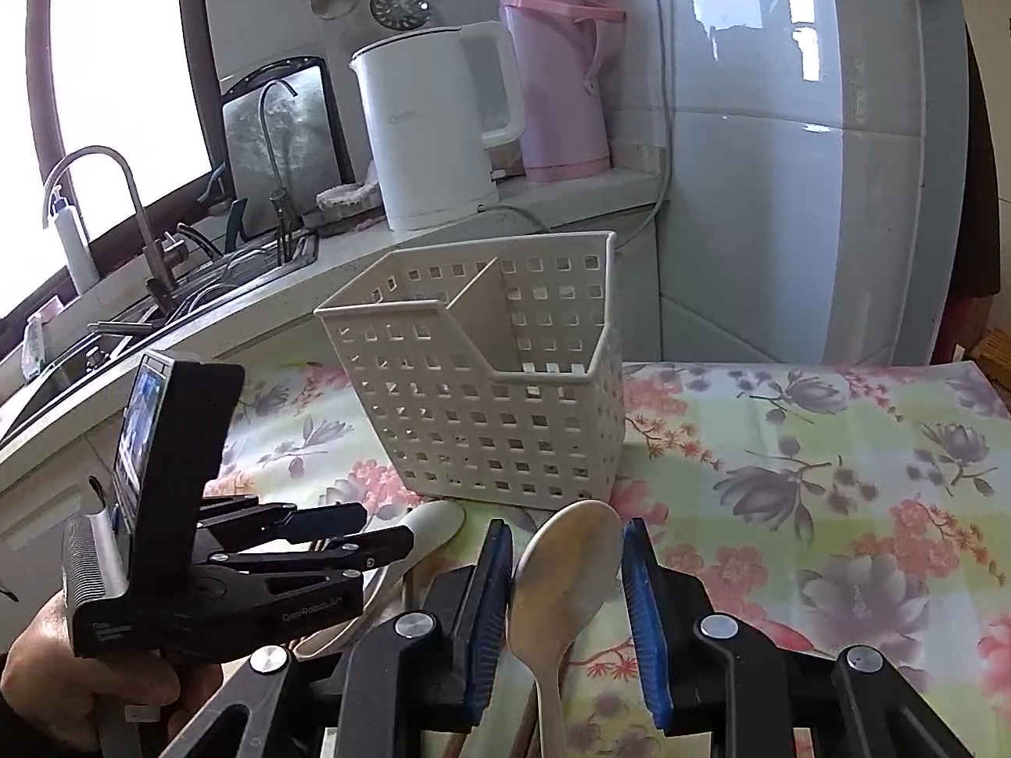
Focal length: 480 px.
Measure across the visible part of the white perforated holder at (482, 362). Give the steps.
True span ≈ 15.9 cm
Edge pixels: (462, 243), (478, 499)
Span in pixels = sqrt((478 - 462)^2 + (499 - 243)^2) = 256 px
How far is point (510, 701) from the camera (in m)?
0.203
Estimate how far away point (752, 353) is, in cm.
61.5
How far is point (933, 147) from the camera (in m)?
0.387
